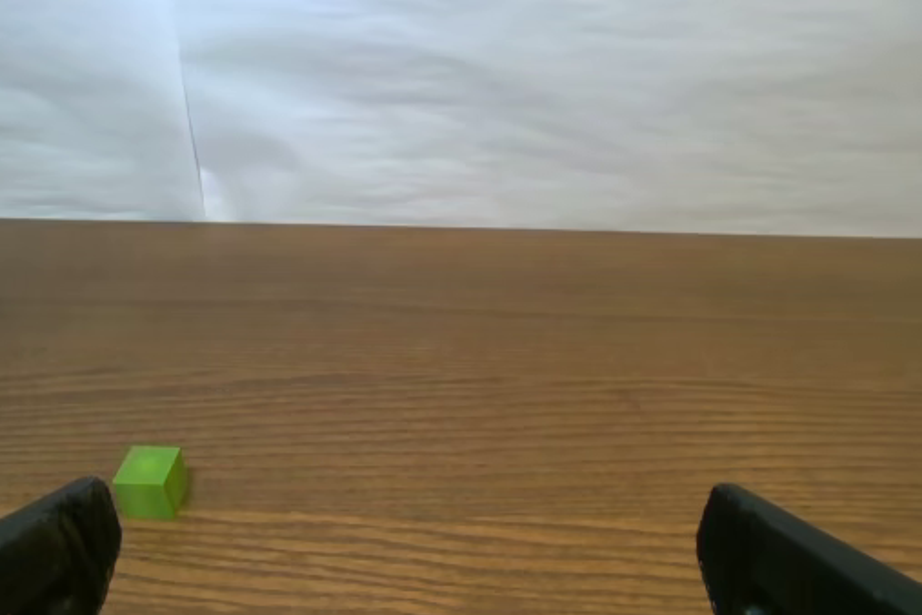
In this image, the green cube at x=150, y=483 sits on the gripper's left.
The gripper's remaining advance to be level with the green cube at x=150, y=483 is 0.154 m.
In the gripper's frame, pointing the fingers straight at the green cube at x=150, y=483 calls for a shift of 0.133 m left and 0.137 m down.
